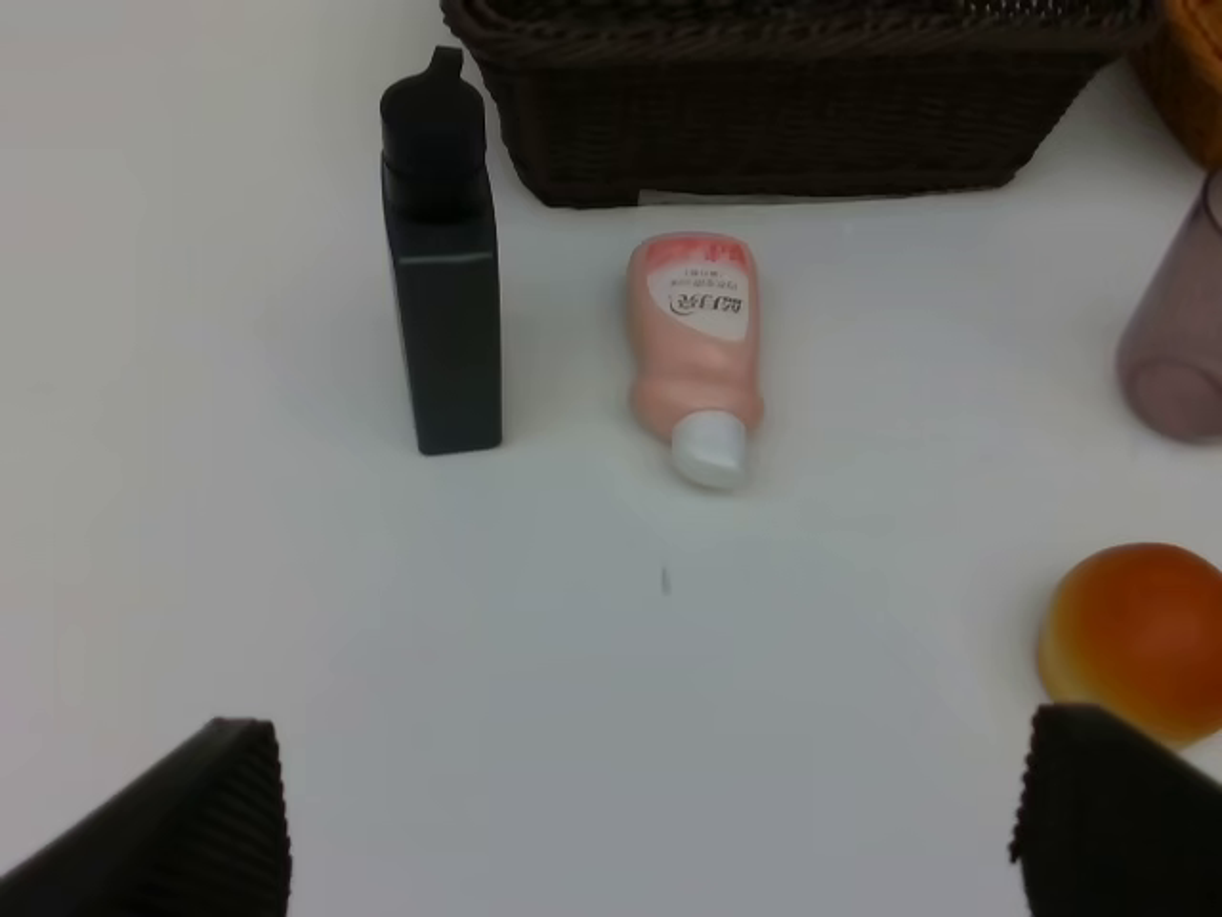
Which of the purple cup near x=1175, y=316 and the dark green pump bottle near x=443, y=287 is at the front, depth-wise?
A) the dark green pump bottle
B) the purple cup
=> A
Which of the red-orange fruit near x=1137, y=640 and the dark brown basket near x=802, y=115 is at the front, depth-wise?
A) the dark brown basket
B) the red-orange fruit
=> B
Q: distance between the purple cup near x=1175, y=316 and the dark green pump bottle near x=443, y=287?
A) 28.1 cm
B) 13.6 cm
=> A
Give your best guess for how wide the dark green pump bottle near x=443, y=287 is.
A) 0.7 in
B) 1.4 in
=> B
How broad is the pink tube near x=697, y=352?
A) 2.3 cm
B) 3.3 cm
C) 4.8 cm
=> C
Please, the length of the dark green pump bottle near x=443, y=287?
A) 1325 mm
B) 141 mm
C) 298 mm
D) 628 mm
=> B
